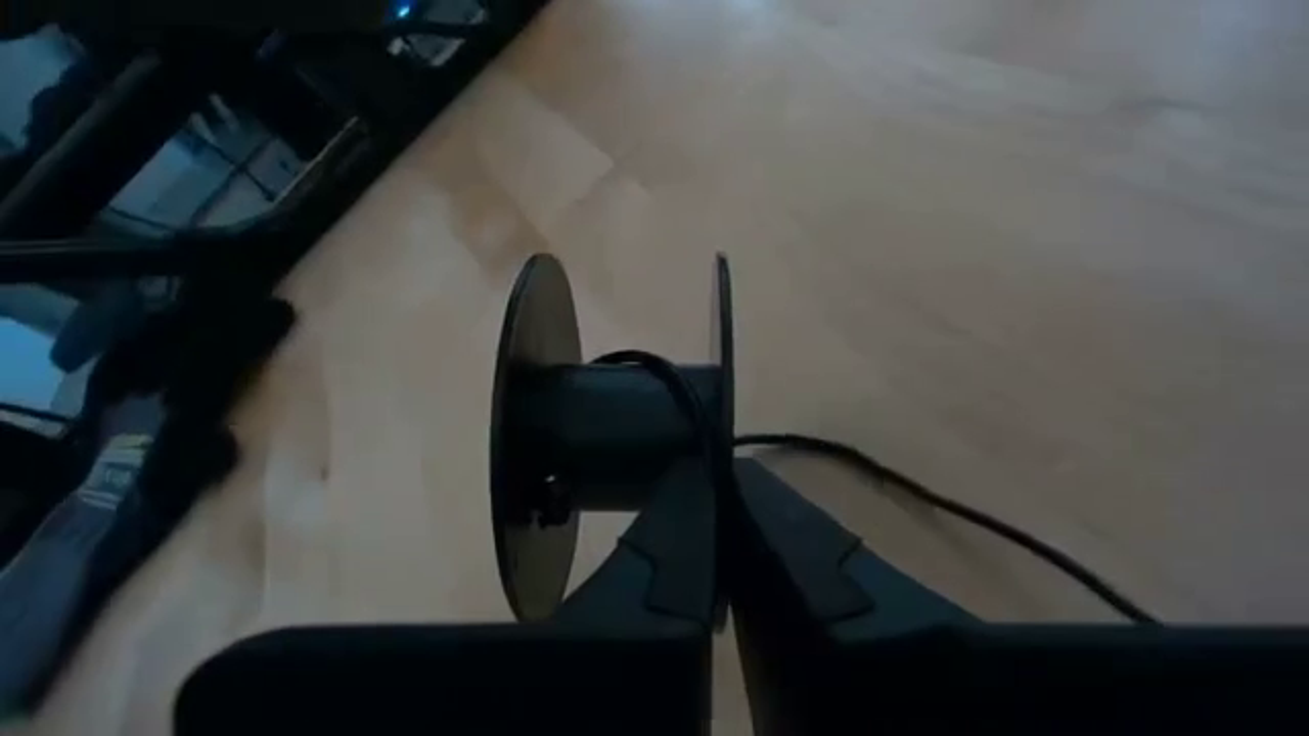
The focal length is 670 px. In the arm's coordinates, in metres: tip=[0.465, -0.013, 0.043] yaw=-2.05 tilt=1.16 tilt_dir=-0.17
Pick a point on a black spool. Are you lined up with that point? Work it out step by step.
Black spool: at (610, 426)
Spot straight below the gripper: (825, 567)
Offset right in the picture ≈ -0.013 m
Offset up in the picture ≈ 0.008 m
Picture right, in the arm's axes = (cos(yaw), sin(yaw)) = (cos(-2.05), sin(-2.05)) = (-0.461, -0.887)
Picture up, in the arm's axes = (-sin(yaw), cos(yaw)) = (0.887, -0.461)
Move = offset right × picture right + offset up × picture up = -0.013 × (-0.461, -0.887) + 0.008 × (0.887, -0.461) = (0.013, 0.008) m
Target = tip + move = (0.465, -0.013) + (0.013, 0.008) = (0.478, -0.005) m
Distance to move = √(0.013² + 0.008²) = 0.015 m
Lined up (within 0.02 m)? 0.015 < 0.02, so yes
